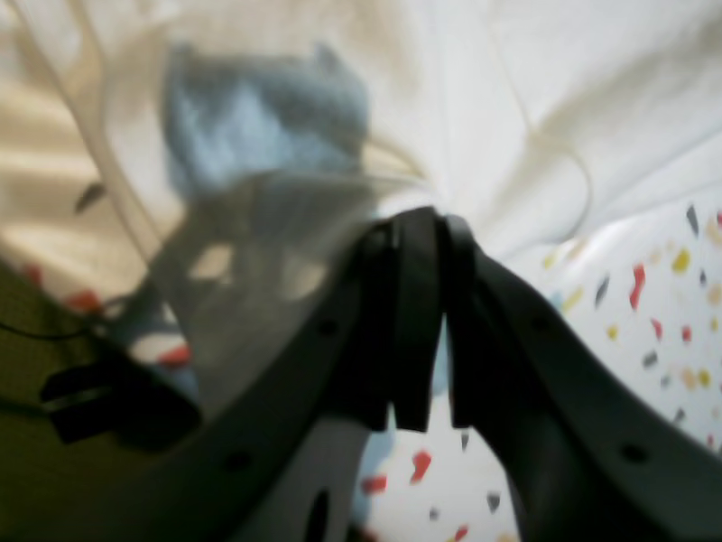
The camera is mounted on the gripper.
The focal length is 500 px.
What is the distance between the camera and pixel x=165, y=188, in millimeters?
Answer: About 120 millimeters.
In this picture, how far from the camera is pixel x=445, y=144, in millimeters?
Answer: About 140 millimeters.
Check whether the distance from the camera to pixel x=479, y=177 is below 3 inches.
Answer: No.
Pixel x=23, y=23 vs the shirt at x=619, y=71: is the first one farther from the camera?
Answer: No.
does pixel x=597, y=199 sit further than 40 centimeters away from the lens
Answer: No.
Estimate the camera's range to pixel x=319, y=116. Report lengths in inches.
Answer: About 5.0 inches.
